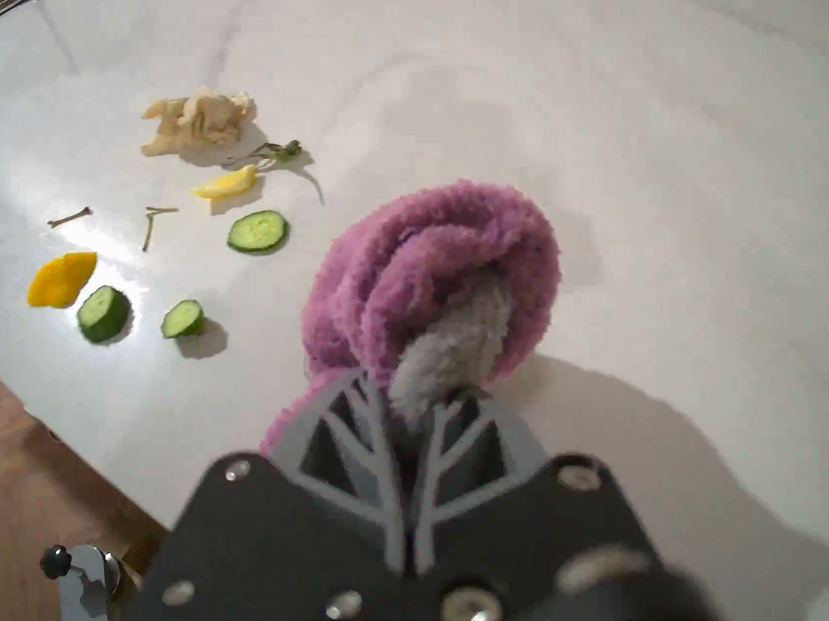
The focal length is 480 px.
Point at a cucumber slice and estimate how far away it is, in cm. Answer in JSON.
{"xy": [258, 230], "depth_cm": 24.4}
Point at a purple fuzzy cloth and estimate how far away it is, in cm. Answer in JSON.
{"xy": [412, 258], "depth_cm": 9.5}
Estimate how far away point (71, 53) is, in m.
0.469
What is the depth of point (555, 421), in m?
0.166
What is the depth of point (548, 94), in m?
0.310
